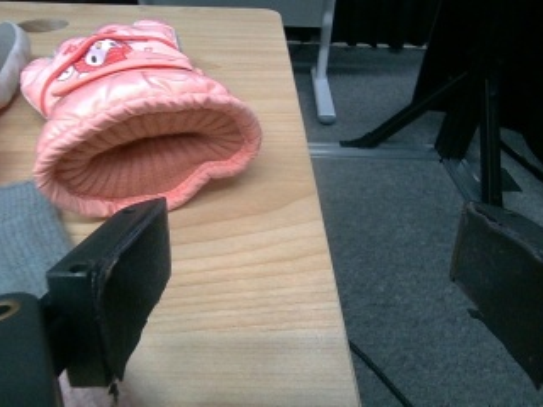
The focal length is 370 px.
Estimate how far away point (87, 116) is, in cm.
13.9
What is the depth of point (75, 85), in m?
0.168
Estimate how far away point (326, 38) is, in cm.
158.4
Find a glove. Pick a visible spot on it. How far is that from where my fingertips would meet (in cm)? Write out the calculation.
Where the fingertips would meet: pixel (303, 224), depth ≈ 11.2 cm
Glove: pixel (151, 131), depth ≈ 15.6 cm
Ahead = object depth - fingertip depth = 15.6 - 11.2 = 4.4 cm
Right of the fingertips ≈ -6.1 cm
Down from the fingertips ≈ -3.7 cm
Total distance = √(ahead² + right² + down²) = √(4.4² + (-6.1)² + (-3.7)²) = 8.4 cm
